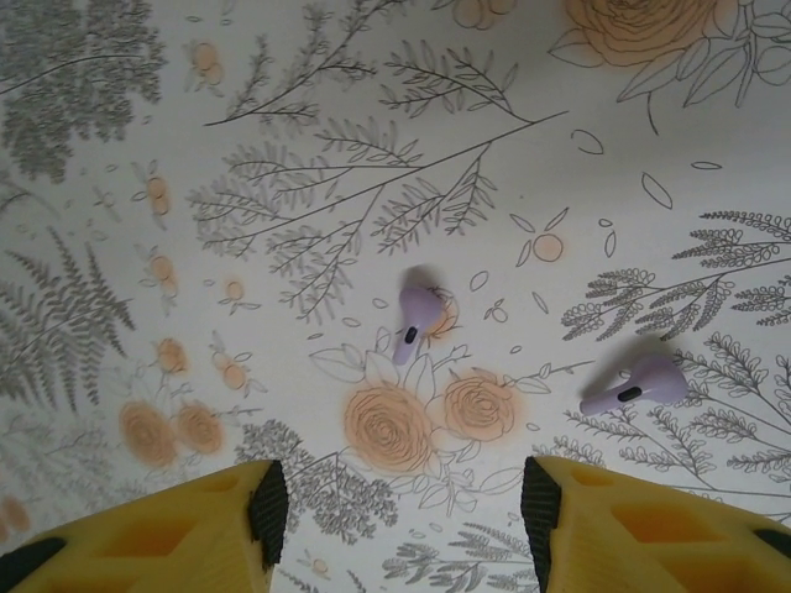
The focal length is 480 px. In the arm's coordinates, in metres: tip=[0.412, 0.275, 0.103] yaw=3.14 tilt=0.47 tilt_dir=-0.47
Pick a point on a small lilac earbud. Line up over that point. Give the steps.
Small lilac earbud: pixel (658, 379)
Going straight down, the gripper lands at: (502, 343)
Offset right in the image: about 0.049 m
Offset up in the image: about -0.002 m
Image right, in the arm's axes = (cos(yaw), sin(yaw)) = (cos(3.14), sin(3.14)) = (-1.000, 0.002)
Image up, in the arm's axes = (-sin(yaw), cos(yaw)) = (-0.002, -1.000)
Move = offset right * image right + offset up * image up = 0.049 * (-1.000, 0.002) + (-0.002) * (-0.002, -1.000) = (-0.049, 0.002) m
Target = tip + move = (0.412, 0.275) + (-0.049, 0.002) = (0.363, 0.277) m
Length of the move = sqrt((-0.049)^2 + 0.002^2) = 0.049 m
Lined up to begin with (within 0.02 m)? 0.049 >= 0.02, so no
